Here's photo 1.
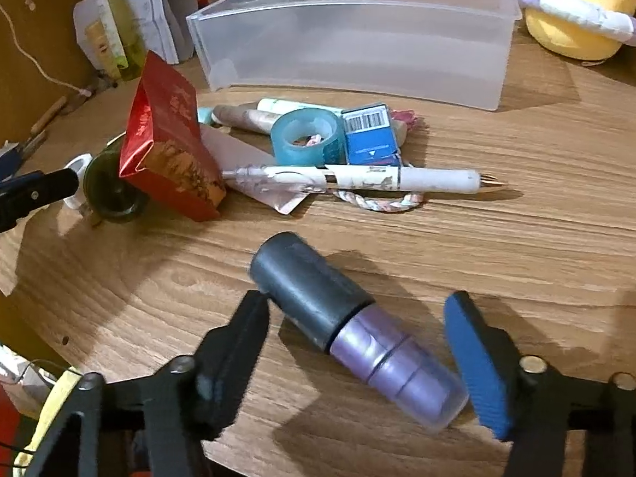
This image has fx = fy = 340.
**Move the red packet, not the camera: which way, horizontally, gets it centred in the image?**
right

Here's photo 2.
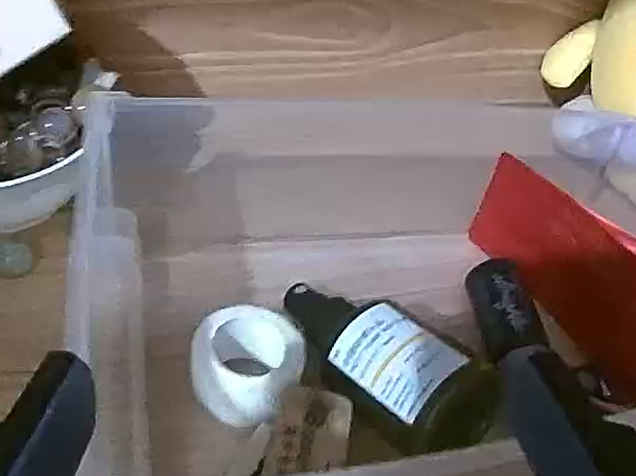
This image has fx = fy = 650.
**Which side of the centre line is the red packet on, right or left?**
right

